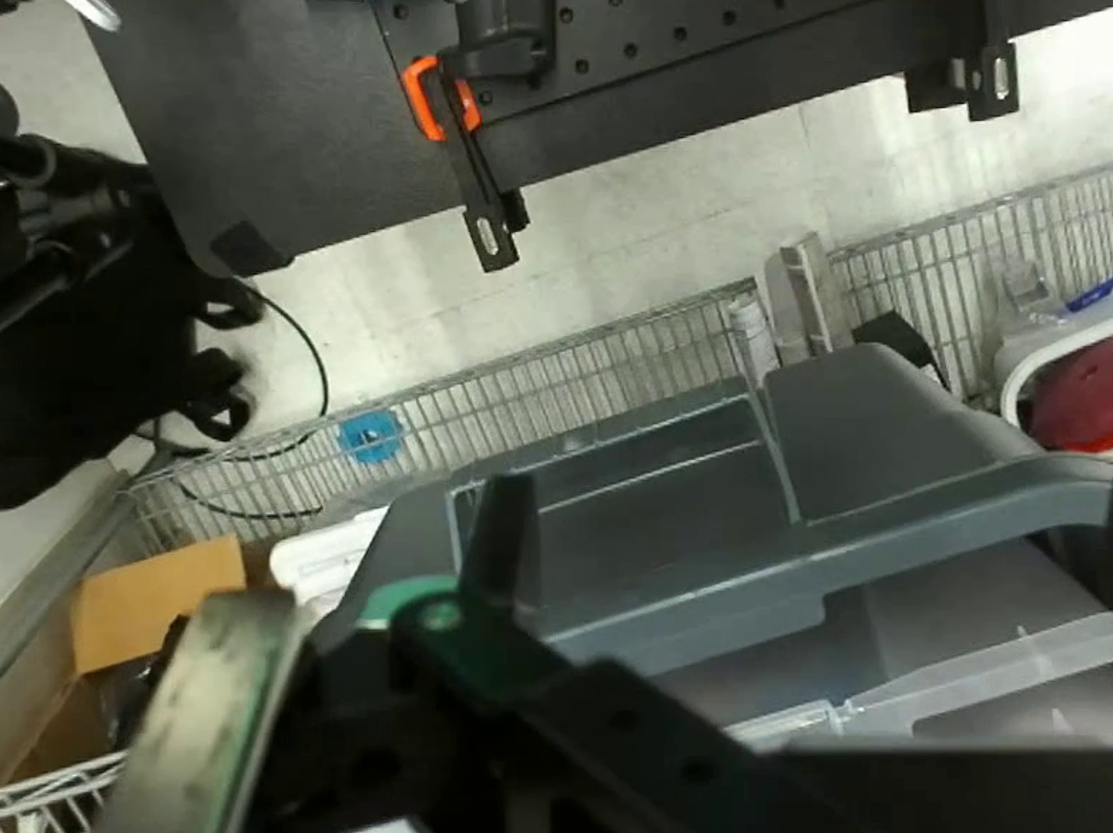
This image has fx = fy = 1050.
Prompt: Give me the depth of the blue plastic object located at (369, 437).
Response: The blue plastic object located at (369, 437) has a depth from the camera of 1.381 m.

